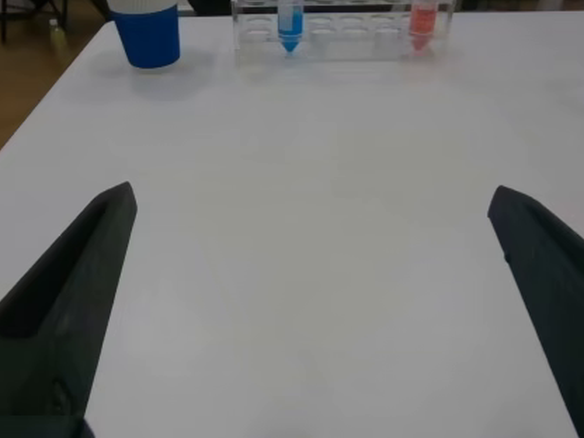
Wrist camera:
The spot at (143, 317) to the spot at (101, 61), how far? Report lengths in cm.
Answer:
approximately 38.0 centimetres
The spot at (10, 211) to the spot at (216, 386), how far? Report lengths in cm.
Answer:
approximately 21.8 centimetres
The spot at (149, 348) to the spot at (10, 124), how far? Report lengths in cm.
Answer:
approximately 194.8 centimetres
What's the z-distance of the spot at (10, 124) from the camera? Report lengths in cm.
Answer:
approximately 180.7 centimetres
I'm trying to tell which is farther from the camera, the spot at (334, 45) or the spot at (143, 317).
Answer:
the spot at (334, 45)
